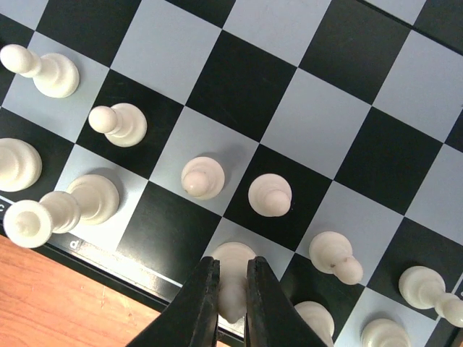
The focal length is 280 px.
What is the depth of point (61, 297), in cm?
12.9
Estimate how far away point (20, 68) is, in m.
0.085
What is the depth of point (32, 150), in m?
0.105
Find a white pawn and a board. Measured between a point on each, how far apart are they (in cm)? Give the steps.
White pawn: at (121, 122), depth ≈ 9.4 cm
Board: at (331, 95), depth ≈ 10.6 cm
Offset in the image plane ≈ 7.5 cm
Depth offset = 10.6 − 9.4 = 1.2 cm
Total distance = √(offset in the image plane² + depth offset²) = √(7.5² + 1.2²) = 7.6 cm
